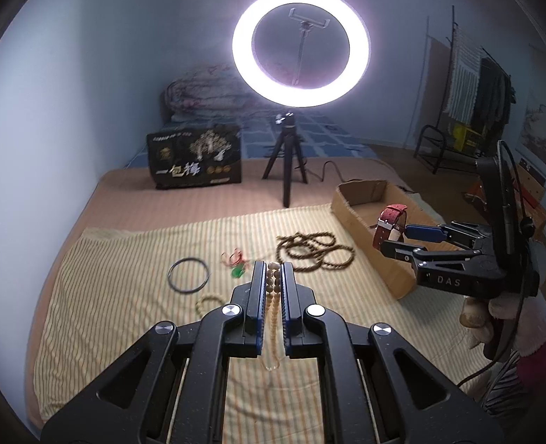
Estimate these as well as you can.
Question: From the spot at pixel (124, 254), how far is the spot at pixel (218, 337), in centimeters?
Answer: 37.6

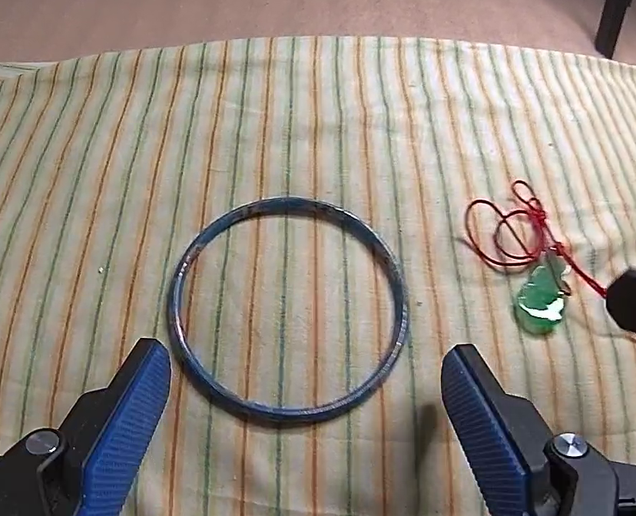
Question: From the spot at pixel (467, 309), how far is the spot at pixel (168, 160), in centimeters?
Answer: 11.0

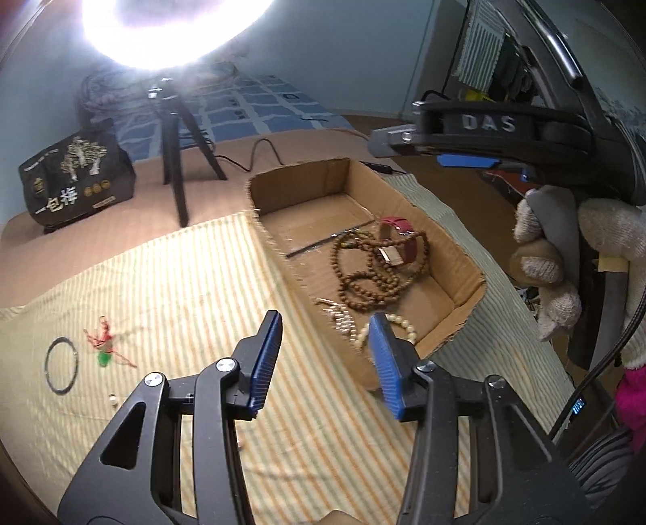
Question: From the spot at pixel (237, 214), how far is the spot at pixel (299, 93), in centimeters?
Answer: 82.9

